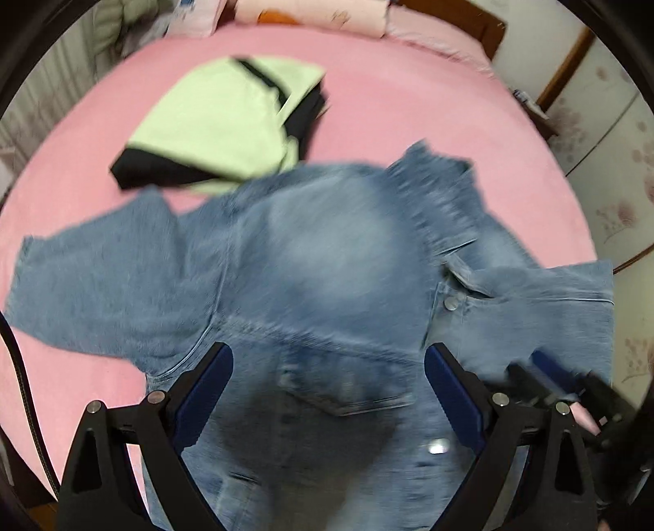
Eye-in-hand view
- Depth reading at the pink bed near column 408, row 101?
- 0.452 meters
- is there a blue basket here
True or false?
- false
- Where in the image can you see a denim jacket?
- column 327, row 261
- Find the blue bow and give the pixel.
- This photo doesn't show any blue bow.
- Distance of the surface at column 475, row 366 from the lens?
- 0.245 meters
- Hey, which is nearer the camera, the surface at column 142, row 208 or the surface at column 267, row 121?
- the surface at column 142, row 208
